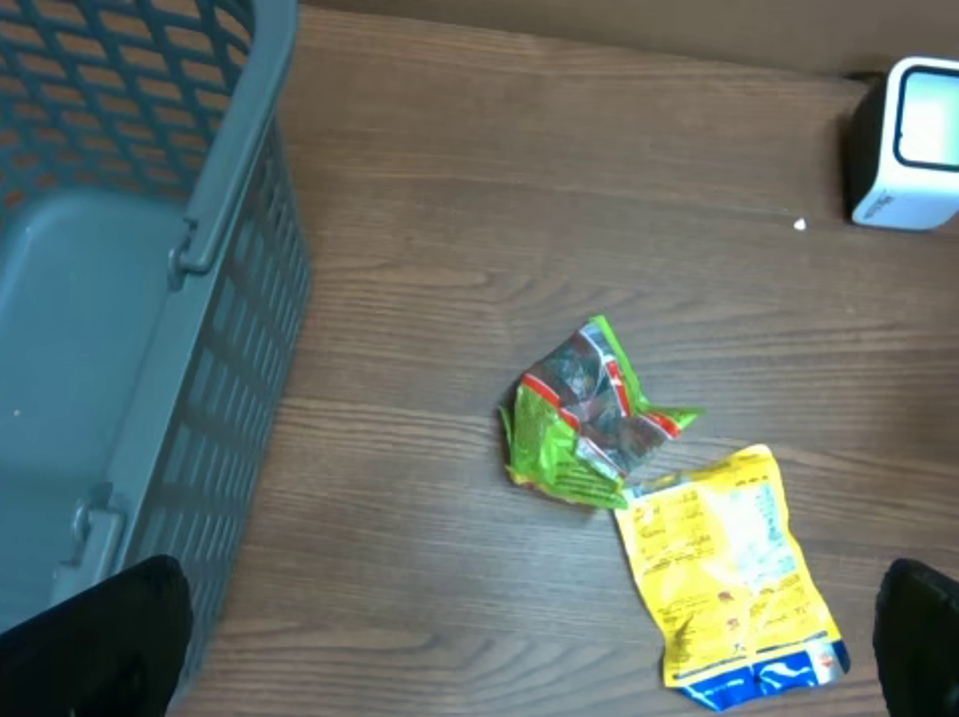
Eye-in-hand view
if the hand moves 170 mm straight ahead, does it still fall short of the printed packet located at x=732, y=599
True or false?
Answer: true
Would you say the printed packet located at x=732, y=599 is left or right of the gripper?
Answer: right
I want to point straight at the printed packet located at x=732, y=599. In my camera view, up or down?
Answer: down
